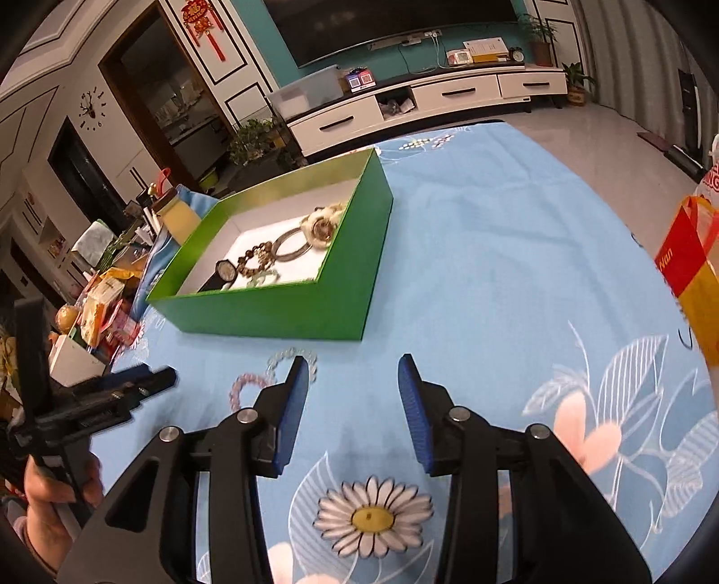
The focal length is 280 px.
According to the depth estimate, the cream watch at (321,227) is 298 millimetres from the camera.
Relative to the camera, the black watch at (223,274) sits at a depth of 336 millimetres.
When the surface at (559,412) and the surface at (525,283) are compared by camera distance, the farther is the surface at (525,283).
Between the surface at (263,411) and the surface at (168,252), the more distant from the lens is the surface at (168,252).
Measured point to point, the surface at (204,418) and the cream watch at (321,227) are 237 millimetres apart.
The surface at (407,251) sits 264 millimetres from the camera.
